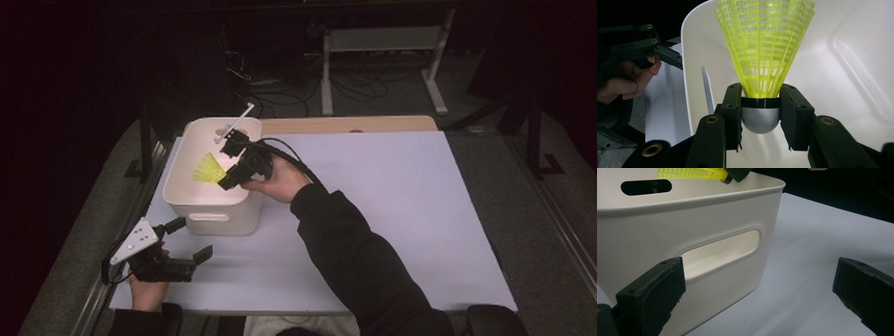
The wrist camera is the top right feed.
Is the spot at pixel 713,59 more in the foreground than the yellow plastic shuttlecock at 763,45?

No

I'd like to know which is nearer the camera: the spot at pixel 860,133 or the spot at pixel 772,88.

The spot at pixel 772,88 sits closer.

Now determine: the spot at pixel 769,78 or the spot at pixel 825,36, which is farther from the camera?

The more distant is the spot at pixel 825,36.

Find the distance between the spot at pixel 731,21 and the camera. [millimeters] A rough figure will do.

Its depth is about 82 millimetres.

